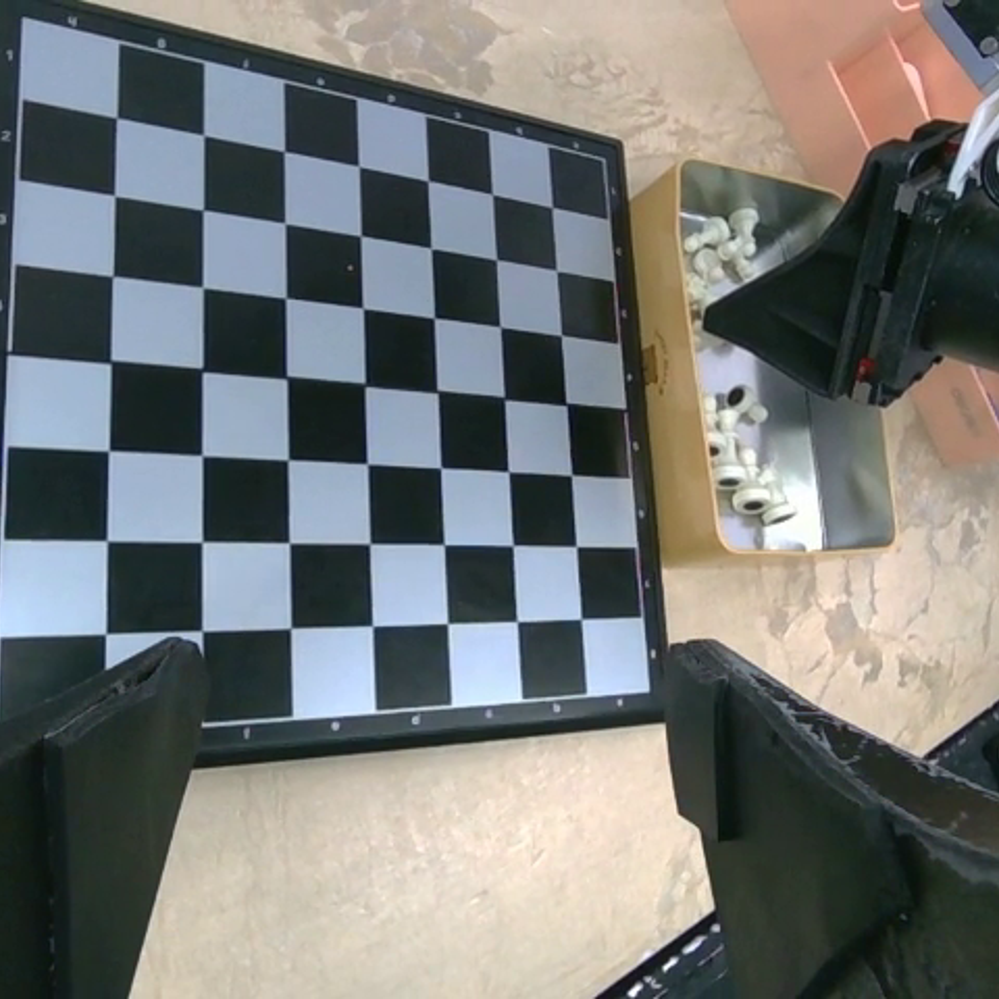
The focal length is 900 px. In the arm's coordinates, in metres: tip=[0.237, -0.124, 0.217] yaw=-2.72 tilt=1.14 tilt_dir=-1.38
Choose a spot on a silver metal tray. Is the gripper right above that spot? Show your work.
Silver metal tray: at (818, 436)
Going straight down, the gripper lands at: (229, 700)
Error right in the image ≈ 0.300 m
Error up in the image ≈ 0.146 m
Image right, in the arm's axes = (cos(yaw), sin(yaw)) = (cos(-2.72), sin(-2.72)) = (-0.912, -0.409)
Image up, in the arm's axes = (-sin(yaw), cos(yaw)) = (0.409, -0.912)
Move = error right · image right + error up · image up = 0.300 · (-0.912, -0.409) + 0.146 · (0.409, -0.912) = (-0.214, -0.256) m
New position = tip + move = (0.237, -0.124) + (-0.214, -0.256) = (0.023, -0.380) m
Length of the move = √((-0.214)² + (-0.256)²) = 0.334 m
Lined up (within 0.02 m)? 0.334 ≥ 0.02, so no
